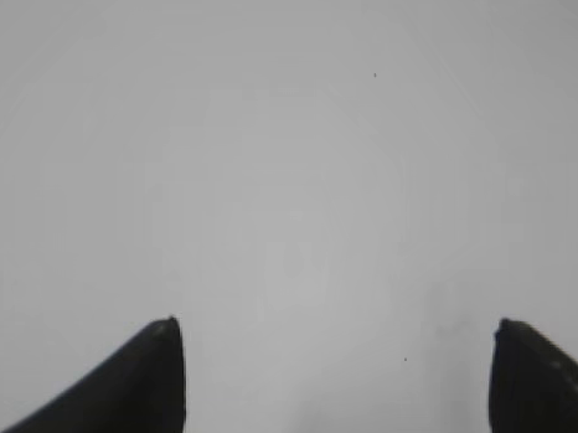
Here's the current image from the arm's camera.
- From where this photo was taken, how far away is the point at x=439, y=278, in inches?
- About 12.2 in
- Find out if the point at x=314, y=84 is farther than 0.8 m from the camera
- No
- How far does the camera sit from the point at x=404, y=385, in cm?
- About 29.5 cm
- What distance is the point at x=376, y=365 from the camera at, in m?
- About 0.299 m
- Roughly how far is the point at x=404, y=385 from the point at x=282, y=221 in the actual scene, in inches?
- About 4.1 in
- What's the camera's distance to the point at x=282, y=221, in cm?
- About 32.4 cm
